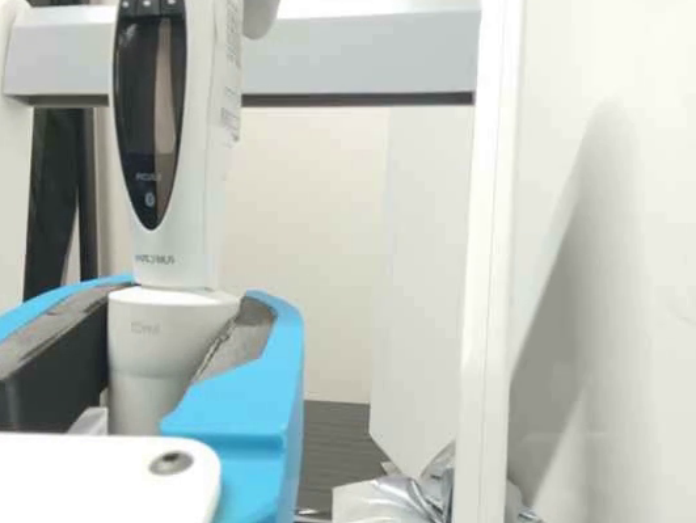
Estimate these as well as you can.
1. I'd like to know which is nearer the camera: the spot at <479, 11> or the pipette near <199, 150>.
the pipette near <199, 150>
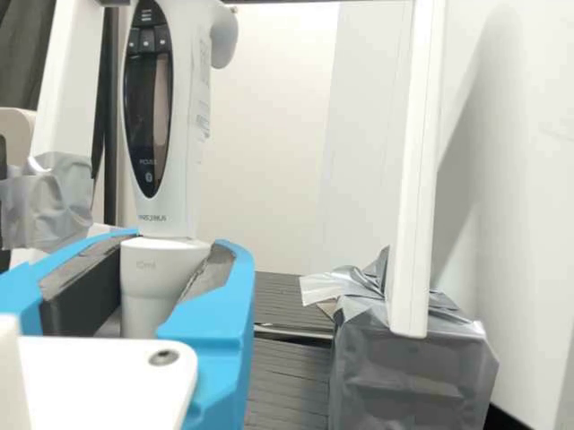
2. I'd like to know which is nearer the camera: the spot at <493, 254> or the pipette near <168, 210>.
the pipette near <168, 210>
